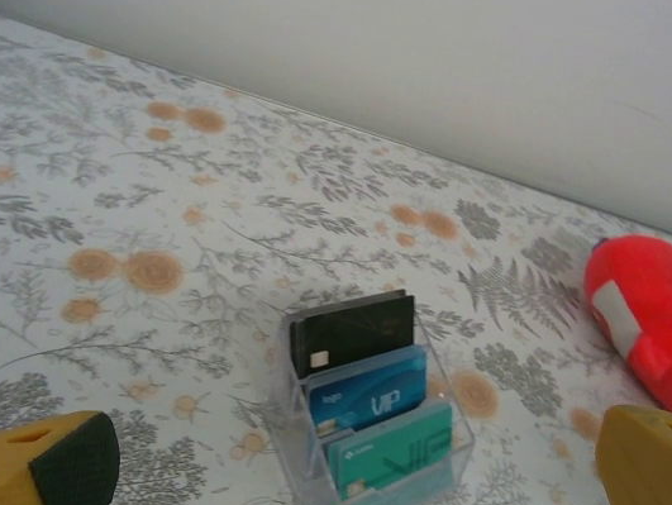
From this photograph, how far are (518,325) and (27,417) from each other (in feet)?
1.281

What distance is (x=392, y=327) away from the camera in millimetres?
325

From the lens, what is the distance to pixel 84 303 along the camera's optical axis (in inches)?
12.97

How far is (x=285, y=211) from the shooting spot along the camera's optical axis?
45.6 centimetres

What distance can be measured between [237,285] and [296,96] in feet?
1.094

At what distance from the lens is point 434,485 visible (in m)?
0.303

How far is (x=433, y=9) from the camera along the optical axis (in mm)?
551

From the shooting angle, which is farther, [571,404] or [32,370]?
[571,404]

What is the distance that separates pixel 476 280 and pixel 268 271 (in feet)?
0.688

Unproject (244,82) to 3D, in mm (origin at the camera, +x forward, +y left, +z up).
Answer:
(617, 113, 211)

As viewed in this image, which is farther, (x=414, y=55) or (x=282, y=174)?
(x=414, y=55)

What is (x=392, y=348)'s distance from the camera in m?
0.327

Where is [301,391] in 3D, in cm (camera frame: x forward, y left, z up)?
(27.8, 1.9, -7.7)

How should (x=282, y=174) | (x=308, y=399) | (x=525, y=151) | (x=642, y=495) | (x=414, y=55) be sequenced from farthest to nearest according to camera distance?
(x=525, y=151), (x=414, y=55), (x=282, y=174), (x=308, y=399), (x=642, y=495)

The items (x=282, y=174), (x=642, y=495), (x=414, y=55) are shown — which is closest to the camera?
(x=642, y=495)

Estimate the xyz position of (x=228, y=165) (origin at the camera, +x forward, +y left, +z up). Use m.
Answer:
(0.472, 0.102, 0.083)

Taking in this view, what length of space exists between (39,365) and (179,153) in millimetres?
229

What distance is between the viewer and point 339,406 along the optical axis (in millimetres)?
288

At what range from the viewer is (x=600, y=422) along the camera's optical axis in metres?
0.419

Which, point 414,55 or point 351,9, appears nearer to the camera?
point 351,9

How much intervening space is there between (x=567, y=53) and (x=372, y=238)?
1.145 ft

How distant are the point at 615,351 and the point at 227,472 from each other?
399mm

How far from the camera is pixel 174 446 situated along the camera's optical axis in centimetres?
29.0
